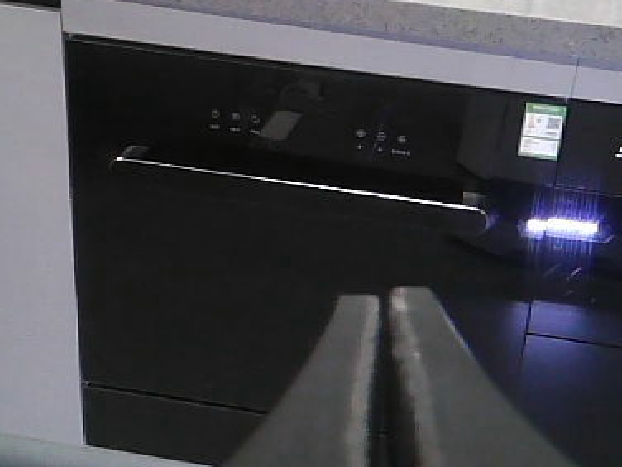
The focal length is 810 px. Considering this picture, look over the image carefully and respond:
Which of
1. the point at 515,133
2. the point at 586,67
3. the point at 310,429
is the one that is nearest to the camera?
the point at 310,429

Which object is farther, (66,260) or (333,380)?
(66,260)

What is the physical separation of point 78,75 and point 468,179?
474 mm

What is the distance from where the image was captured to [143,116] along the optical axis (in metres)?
0.991

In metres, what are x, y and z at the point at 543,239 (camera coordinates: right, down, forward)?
(0.275, 0.008, 0.966)

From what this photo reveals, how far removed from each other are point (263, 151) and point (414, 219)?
0.646 feet

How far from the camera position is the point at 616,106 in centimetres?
87.8

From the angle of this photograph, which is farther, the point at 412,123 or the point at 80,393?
the point at 80,393

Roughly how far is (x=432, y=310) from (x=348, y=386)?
2.0cm

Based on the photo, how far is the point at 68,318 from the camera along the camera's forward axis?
1.158 m

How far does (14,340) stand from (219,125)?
0.453 meters

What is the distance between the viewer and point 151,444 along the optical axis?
124.4cm

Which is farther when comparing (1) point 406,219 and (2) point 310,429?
(1) point 406,219

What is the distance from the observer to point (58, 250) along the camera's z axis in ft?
3.632

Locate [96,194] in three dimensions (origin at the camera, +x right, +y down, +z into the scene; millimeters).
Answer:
(-266, -50, 1057)

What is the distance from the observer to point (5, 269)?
1137mm

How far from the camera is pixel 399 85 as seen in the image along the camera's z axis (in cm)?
91.8

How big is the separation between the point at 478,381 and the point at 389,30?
832 mm

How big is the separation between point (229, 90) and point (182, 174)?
131 millimetres

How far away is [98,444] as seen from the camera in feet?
4.145

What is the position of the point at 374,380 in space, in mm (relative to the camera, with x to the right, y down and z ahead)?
(8, 17, 99)

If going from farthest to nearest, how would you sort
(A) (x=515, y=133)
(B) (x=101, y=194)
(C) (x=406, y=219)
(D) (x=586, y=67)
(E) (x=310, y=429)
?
(B) (x=101, y=194) > (C) (x=406, y=219) > (A) (x=515, y=133) > (D) (x=586, y=67) > (E) (x=310, y=429)

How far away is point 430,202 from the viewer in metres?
0.967
